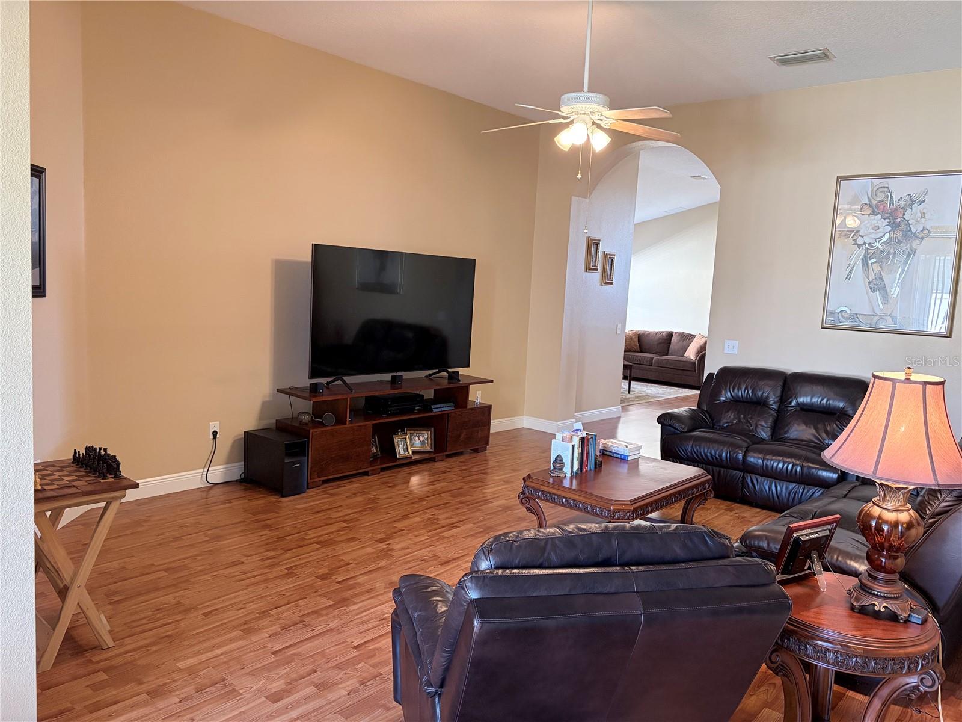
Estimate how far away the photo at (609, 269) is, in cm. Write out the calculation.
Endpoints: (609, 252), (607, 285)
True size ~ 38.9 cm
Size in pixels = sqrt((609 - 607)**2 + (285 - 252)**2) = 33 px
Focal length ~ 720 px
Depth = focal length * true size / size in pixels = 720 * 38.9 / 33 = 848.7 cm
